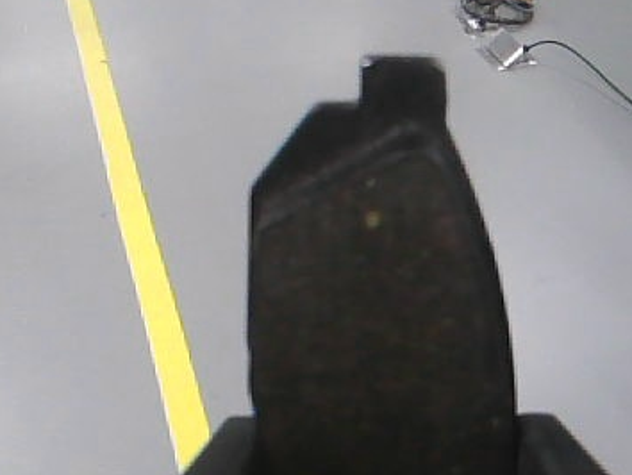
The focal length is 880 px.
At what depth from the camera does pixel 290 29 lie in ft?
7.43

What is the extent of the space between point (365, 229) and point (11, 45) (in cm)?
219.0

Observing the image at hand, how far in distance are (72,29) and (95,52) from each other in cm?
12.5

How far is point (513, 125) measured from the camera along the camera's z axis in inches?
78.30

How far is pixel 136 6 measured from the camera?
231.2 cm

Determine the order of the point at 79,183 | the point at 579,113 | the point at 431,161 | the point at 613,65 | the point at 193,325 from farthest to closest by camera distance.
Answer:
the point at 613,65 → the point at 579,113 → the point at 79,183 → the point at 193,325 → the point at 431,161

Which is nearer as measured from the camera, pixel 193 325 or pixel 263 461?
pixel 263 461

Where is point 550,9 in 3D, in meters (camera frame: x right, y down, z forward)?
(0.655, -0.637, 2.423)

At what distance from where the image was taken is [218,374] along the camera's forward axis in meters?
1.42

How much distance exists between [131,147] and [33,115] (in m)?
0.23

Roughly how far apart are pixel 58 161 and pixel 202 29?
2.008ft

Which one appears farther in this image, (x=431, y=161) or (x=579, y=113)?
(x=579, y=113)

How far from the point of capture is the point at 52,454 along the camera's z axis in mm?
1300

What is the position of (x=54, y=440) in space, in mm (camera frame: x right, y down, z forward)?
(-378, 296, 1316)

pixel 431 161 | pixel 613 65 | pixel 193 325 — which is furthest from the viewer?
pixel 613 65

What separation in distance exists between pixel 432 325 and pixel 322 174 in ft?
0.08

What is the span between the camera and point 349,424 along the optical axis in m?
0.12

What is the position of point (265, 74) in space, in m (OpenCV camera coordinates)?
(-0.118, -0.385, 2.094)

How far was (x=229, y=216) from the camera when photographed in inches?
67.20

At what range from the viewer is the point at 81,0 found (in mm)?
2312

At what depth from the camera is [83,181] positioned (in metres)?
1.77

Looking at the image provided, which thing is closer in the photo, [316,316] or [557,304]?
[316,316]

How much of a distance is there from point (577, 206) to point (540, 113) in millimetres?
344
